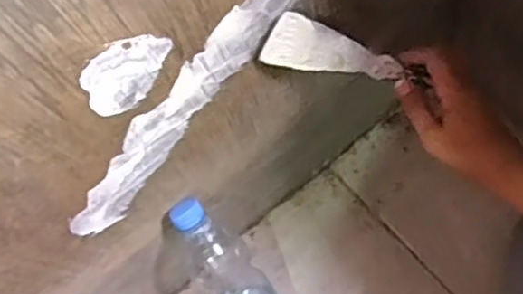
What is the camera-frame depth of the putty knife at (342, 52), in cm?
58.3
